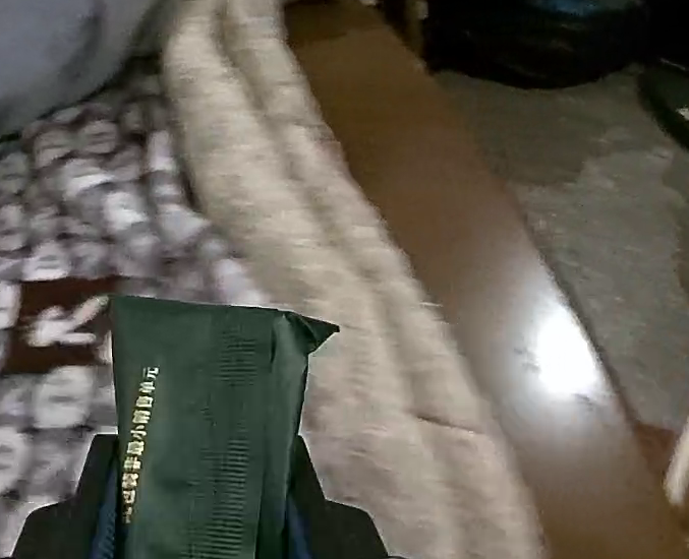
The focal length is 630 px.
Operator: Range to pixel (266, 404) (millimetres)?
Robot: The camera is 104 millimetres from pixel (266, 404).
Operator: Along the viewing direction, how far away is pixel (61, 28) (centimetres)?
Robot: Looks like 27.8 centimetres.
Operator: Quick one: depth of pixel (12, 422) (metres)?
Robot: The camera is 0.213 metres from pixel (12, 422).
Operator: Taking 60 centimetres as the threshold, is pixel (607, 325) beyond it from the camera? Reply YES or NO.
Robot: YES.
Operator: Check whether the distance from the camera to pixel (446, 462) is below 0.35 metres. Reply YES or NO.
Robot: YES.
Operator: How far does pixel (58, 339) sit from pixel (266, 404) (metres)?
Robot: 0.176 metres or so.
